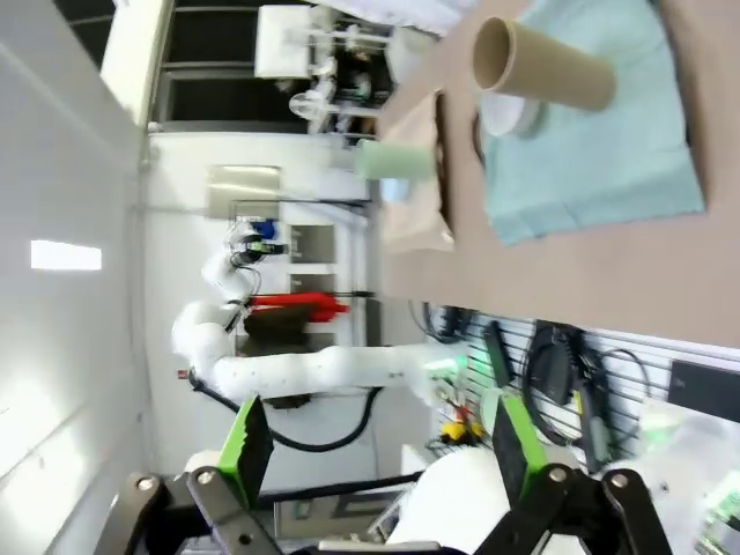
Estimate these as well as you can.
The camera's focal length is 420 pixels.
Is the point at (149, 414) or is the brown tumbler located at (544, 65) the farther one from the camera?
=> point at (149, 414)
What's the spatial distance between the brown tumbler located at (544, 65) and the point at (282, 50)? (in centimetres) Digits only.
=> 328.0
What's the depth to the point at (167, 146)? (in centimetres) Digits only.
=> 384.0
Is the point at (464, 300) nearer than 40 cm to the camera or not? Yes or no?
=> No
